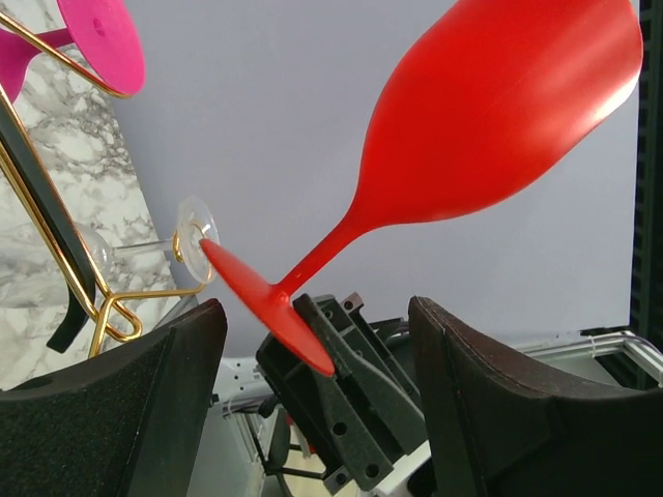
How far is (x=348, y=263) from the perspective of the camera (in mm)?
858

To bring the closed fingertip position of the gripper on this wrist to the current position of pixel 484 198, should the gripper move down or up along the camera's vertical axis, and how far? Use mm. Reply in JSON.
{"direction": "up", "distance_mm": 40}

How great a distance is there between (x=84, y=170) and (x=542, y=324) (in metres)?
0.92

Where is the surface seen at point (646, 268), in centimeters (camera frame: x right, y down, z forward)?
(185.1, 8.7, 238.4)

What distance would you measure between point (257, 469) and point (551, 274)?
885mm

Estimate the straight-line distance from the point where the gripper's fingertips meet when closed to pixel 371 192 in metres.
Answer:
0.05

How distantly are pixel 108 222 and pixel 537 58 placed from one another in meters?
0.69

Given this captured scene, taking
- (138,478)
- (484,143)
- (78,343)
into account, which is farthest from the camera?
(78,343)

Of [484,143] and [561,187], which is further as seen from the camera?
[561,187]

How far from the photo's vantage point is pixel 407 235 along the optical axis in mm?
827

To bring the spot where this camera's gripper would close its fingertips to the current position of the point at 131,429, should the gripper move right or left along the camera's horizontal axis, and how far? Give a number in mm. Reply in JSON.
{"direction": "left", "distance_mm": 32}

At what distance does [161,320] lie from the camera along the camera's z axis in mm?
766

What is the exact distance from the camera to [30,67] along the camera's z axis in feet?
1.84

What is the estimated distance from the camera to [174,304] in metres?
0.83

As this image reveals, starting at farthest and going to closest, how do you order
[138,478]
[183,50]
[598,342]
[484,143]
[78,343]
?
[598,342], [183,50], [78,343], [484,143], [138,478]

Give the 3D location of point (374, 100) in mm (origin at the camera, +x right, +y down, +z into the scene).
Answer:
(73, -284, 751)

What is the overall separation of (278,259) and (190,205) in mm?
563

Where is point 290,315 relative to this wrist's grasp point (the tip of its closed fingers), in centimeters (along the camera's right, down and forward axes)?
(-1.0, 0.6, 1.1)

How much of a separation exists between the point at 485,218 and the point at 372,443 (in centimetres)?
67.0

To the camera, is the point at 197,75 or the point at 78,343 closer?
the point at 78,343

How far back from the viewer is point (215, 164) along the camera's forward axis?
0.81 meters

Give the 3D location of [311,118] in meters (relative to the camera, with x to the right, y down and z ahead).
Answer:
(-0.046, -0.256, 0.768)

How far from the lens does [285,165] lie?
2.624 feet

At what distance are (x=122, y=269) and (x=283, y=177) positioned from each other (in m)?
0.34

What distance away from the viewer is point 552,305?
86.0 centimetres

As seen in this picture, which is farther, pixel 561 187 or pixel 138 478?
pixel 561 187

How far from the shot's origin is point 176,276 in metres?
0.88
